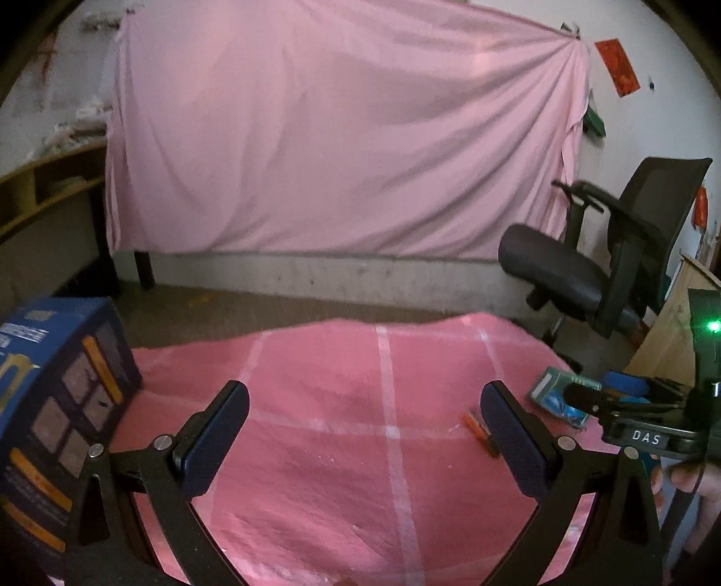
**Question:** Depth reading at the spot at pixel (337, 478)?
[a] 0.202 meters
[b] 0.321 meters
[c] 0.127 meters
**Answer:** c

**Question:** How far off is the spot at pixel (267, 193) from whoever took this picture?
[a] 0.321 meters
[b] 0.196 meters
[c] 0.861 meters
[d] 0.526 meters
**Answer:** c

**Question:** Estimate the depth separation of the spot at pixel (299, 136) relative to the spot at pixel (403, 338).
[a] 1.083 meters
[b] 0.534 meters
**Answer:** b

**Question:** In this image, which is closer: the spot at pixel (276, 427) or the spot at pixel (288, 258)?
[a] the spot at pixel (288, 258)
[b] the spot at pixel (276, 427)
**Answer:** b

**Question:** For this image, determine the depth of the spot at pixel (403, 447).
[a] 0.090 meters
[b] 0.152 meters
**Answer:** b

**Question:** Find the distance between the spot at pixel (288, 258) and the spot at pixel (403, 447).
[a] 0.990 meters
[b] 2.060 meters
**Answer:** a

